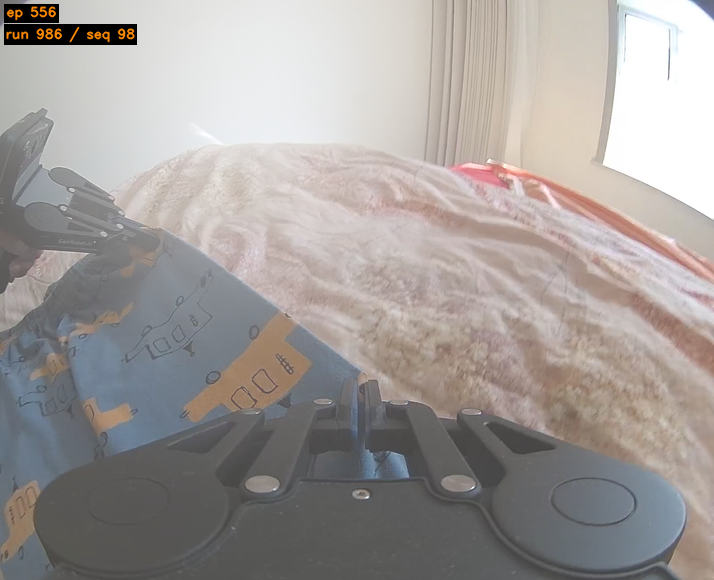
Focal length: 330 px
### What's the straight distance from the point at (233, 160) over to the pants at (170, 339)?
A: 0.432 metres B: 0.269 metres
A

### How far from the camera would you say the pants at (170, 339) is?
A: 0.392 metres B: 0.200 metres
B

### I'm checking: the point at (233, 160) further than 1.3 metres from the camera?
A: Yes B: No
B

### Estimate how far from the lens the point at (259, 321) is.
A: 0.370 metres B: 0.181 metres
B

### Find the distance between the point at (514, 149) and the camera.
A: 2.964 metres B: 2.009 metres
B

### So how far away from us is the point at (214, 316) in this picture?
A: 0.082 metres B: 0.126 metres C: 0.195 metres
C

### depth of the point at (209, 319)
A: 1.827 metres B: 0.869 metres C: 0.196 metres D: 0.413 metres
C

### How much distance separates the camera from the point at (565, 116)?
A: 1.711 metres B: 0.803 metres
A

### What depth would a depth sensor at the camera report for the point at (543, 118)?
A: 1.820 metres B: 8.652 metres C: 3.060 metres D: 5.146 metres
A

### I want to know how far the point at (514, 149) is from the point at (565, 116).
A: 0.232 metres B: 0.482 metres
B

